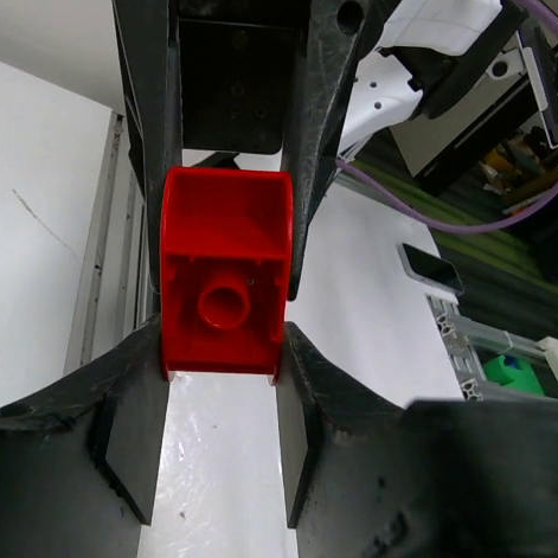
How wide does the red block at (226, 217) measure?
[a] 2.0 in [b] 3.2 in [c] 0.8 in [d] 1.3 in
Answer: [d] 1.3 in
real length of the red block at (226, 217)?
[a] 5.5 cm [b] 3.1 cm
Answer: [a] 5.5 cm
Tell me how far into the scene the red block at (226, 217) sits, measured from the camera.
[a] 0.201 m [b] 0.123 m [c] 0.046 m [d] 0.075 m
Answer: [b] 0.123 m
